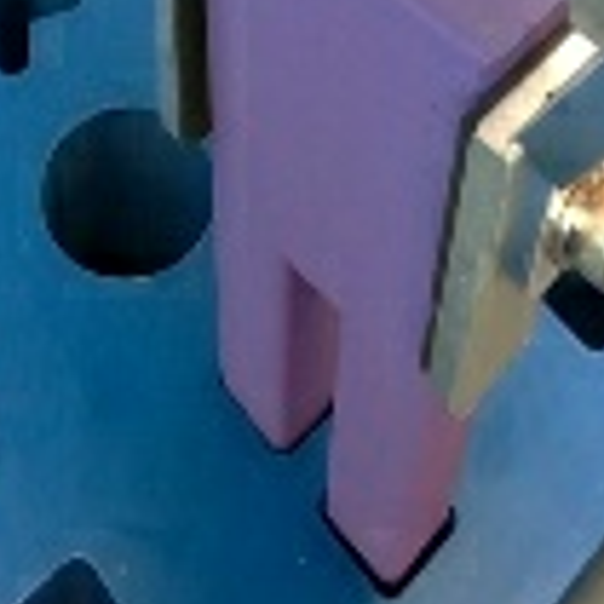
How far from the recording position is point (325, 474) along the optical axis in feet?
0.633

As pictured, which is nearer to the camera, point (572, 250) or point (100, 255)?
point (572, 250)

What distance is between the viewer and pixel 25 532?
0.180m

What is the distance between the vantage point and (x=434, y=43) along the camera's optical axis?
11.5 centimetres

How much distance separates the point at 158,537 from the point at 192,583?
0.011 meters

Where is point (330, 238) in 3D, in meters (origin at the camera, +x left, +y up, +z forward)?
(-0.005, 0.008, 0.150)

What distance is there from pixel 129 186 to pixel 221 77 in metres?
0.105

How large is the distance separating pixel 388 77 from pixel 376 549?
8.0 cm

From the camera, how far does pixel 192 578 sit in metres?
0.179

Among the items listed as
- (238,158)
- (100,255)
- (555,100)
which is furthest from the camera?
(100,255)

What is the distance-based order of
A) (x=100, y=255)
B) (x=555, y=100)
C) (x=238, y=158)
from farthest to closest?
(x=100, y=255), (x=238, y=158), (x=555, y=100)

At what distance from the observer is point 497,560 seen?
0.187 meters

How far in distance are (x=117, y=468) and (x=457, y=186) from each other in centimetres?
9.7

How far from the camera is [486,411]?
204 mm

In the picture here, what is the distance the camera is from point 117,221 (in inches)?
10.22

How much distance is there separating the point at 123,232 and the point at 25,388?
0.073m

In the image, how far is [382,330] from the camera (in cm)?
14.9

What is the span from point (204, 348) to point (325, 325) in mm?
34

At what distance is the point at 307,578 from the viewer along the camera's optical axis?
0.182 m

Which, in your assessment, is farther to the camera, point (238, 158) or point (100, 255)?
point (100, 255)

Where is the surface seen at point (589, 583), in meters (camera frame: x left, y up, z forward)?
(-0.078, -0.057, 0.242)

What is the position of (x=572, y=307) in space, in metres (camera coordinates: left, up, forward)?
(-0.074, -0.002, 0.251)
